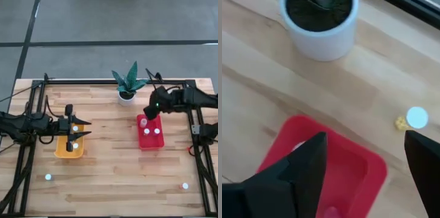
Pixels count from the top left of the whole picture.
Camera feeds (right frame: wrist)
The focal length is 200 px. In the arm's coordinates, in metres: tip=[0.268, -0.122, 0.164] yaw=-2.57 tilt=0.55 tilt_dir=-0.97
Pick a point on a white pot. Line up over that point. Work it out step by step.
White pot: at (319, 23)
Spot straight below the gripper: (363, 143)
Error right in the image ≈ -0.052 m
Error up in the image ≈ 0.146 m
Image right, in the arm's axes = (cos(yaw), sin(yaw)) = (cos(-2.57), sin(-2.57)) = (-0.841, -0.541)
Image up, in the arm's axes = (-sin(yaw), cos(yaw)) = (0.541, -0.841)
Move = error right × image right + error up × image up = -0.052 × (-0.841, -0.541) + 0.146 × (0.541, -0.841) = (0.123, -0.095) m
Target = tip + move = (0.268, -0.122) + (0.123, -0.095) = (0.391, -0.217) m
Distance to move = √(0.123² + (-0.095)²) = 0.155 m
Lined up already (within 0.02 m)? 0.155 ≥ 0.02, so no
